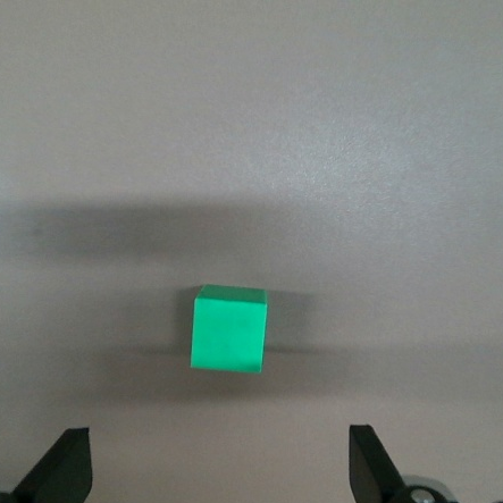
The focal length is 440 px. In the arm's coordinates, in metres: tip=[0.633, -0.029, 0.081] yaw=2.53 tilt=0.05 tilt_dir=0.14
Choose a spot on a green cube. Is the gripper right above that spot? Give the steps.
Green cube: at (229, 315)
Going straight down, the gripper lands at: (230, 376)
Offset right in the picture ≈ 0.000 m
Offset up in the picture ≈ 0.032 m
Picture right, in the arm's axes = (cos(yaw), sin(yaw)) = (cos(2.53), sin(2.53)) = (-0.819, 0.574)
Picture up, in the arm's axes = (-sin(yaw), cos(yaw)) = (-0.574, -0.819)
Move = offset right * picture right + offset up * picture up = 0.000 * (-0.819, 0.574) + 0.032 * (-0.574, -0.819) = (-0.018, -0.026) m
New position = tip + move = (0.633, -0.029) + (-0.018, -0.026) = (0.615, -0.055) m
Length of the move = sqrt((-0.018)^2 + (-0.026)^2) = 0.032 m
Lined up (within 0.02 m)? 0.032 >= 0.02, so no
